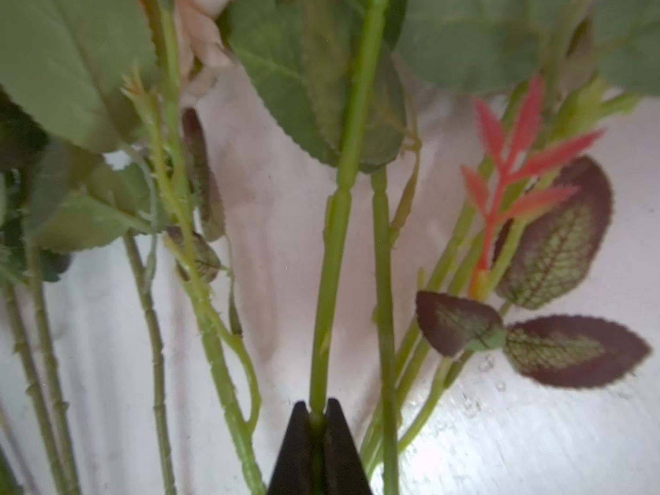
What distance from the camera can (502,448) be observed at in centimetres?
11.3

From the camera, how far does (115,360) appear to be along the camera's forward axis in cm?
14.8

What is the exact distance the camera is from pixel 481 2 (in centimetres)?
7.1

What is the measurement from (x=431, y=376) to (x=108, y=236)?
121 millimetres

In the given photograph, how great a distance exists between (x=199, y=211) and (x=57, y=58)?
0.173 feet

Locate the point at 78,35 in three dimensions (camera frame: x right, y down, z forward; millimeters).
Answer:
(-68, -54, 79)

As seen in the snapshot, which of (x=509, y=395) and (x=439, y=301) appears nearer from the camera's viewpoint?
(x=439, y=301)

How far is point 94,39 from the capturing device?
0.081m

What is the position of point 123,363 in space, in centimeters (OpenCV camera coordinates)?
(-10.0, 5.2, 14.7)

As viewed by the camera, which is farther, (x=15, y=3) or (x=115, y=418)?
(x=115, y=418)

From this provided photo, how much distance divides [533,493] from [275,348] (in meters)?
0.101

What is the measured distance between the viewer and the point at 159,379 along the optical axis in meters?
0.141

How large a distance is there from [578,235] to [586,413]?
6.3cm

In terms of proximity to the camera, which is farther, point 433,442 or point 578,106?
point 433,442

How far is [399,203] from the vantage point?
0.373 ft

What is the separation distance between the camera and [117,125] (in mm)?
94

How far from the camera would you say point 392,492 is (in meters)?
0.095

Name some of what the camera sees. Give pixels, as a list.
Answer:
- single green stem (331, 271)
